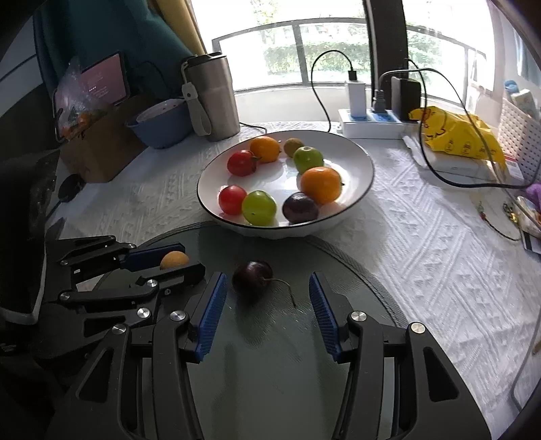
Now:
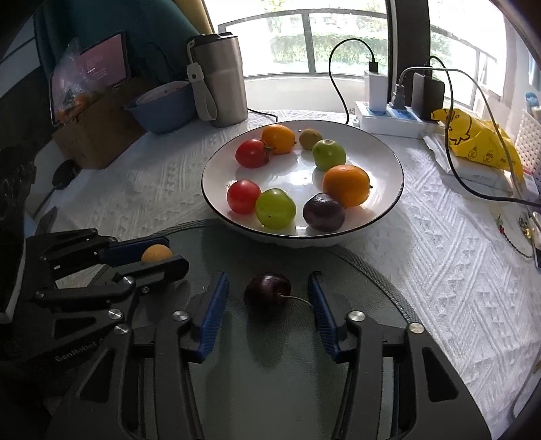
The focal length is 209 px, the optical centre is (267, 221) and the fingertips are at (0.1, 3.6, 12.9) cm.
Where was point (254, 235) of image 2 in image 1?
[241, 230]
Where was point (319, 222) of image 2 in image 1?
[295, 217]
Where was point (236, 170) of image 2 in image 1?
[228, 179]
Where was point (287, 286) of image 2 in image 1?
[270, 271]
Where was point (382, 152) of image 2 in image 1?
[357, 154]
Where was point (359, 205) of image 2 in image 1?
[334, 201]
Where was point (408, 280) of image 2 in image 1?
[382, 265]
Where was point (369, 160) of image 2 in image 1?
[345, 163]
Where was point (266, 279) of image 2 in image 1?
[250, 265]
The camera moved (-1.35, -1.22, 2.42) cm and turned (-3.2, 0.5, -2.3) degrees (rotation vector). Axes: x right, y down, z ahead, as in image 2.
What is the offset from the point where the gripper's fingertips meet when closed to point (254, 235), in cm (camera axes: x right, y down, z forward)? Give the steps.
Same point in image 1: (241, 230)
Lens distortion: small
Without the rotation = (241, 230) rotated by (3.2, -0.5, 2.3) degrees = (239, 217)
Parallax in y = 217 - 235 = -18 px
Pixels from centre = 217 - 221 = -4 px
Depth = (focal length · move down - pixels from centre · move ahead) / parallax = (209 · (-1.22) - (-4) · 2.42) / (-18) = (-254.98 - (-9.68)) / (-18) = -245.3 / (-18) = 13.6 cm
Right of the camera = (x - centre x) · depth / focal length = (254 - 267) · 13.6 / 209 = -0.8 cm
Down from the camera = (y - centre y) · depth / focal length = (235 - 221) · 13.6 / 209 = 0.9 cm
Offset = (right, down, depth) - fingertips = (-0.8, 0.9, 13.6) - (0.1, 3.6, 12.9) = (-0.9, -2.7, 0.7) cm
Between the fingers? no
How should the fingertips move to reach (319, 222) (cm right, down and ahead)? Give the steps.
Same point in image 1: (295, 217)
Lens distortion: small
Without the rotation = (295, 217) rotated by (3.2, -0.5, 2.3) degrees = (294, 206)
Parallax in x = 294 - 319 = -25 px
Pixels from centre = 294 - 267 = 27 px
Depth = (focal length · move right - pixels from centre · move ahead) / parallax = (209 · (-1.35) - 27 · 2.42) / (-25) = (-282.15 - 65.34) / (-25) = -347.49 / (-25) = 13.9 cm
Right of the camera = (x - centre x) · depth / focal length = (319 - 267) · 13.9 / 209 = 3.5 cm
Down from the camera = (y - centre y) · depth / focal length = (222 - 221) · 13.9 / 209 = 0.1 cm
Offset = (right, down, depth) - fingertips = (3.5, 0.1, 13.9) - (0.1, 3.6, 12.9) = (3.4, -3.5, 1.0) cm
Between the fingers? no
